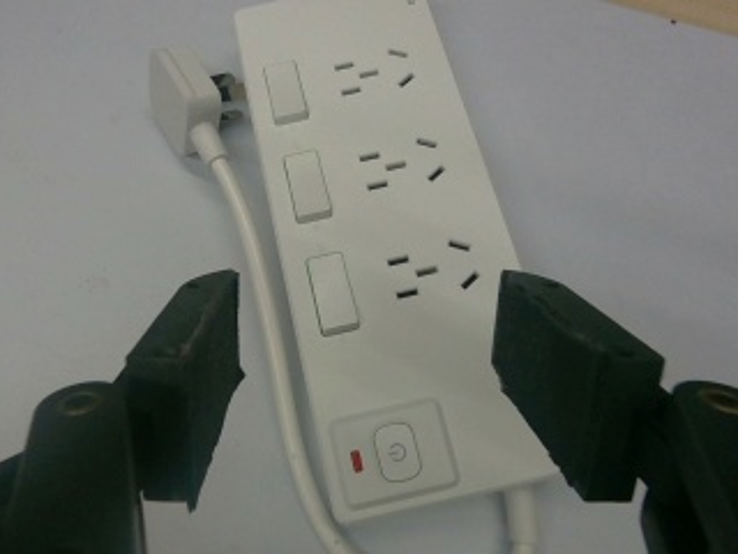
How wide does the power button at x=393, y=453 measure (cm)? 1.2 cm
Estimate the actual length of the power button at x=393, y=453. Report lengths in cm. 1.7 cm
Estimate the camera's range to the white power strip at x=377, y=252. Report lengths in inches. 7.3 in
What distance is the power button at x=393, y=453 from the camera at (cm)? 16.4 cm
